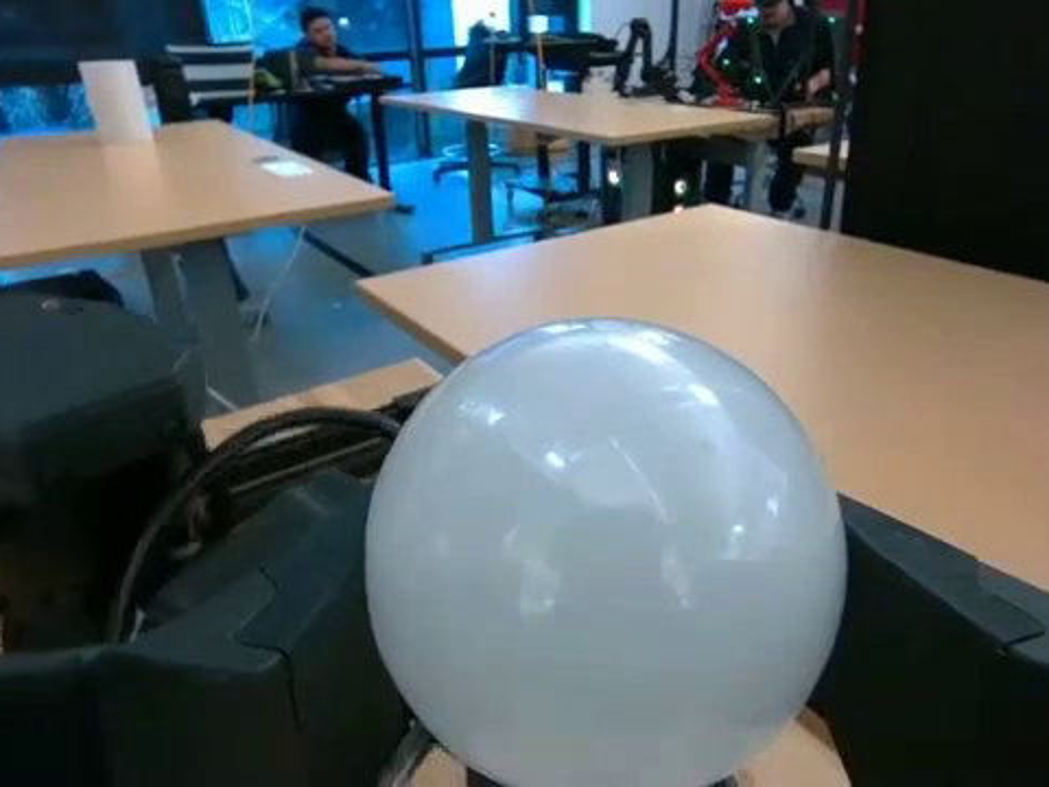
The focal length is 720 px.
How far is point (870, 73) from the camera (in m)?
1.108
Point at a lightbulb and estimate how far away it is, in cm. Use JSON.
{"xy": [599, 545], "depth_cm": 7.3}
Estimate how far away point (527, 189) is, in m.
3.742
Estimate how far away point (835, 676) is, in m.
0.088
